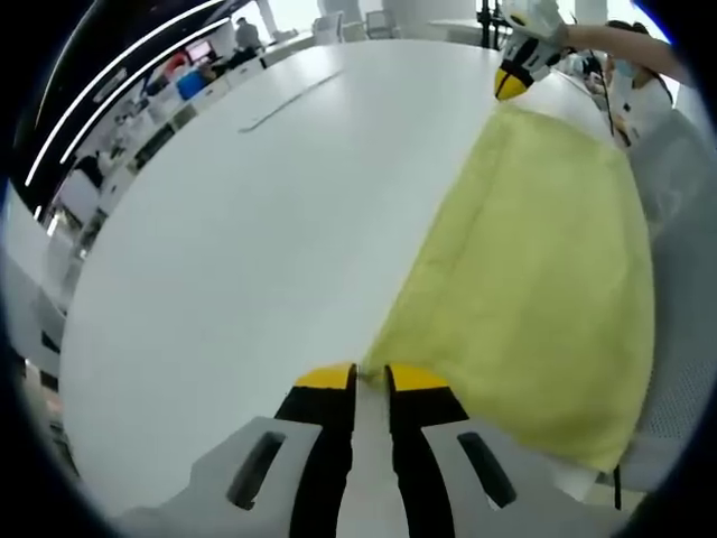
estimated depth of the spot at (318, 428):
2.4 inches
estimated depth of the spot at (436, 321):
5.2 inches
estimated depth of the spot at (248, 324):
6.1 inches
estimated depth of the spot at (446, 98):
10.4 inches
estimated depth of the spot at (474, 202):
6.5 inches
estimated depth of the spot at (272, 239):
7.4 inches
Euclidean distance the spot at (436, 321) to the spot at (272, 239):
5.6 inches
